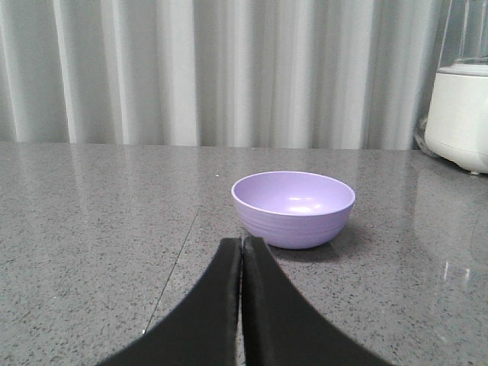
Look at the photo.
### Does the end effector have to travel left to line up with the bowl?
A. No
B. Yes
A

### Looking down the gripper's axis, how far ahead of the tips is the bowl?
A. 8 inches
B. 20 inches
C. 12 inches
C

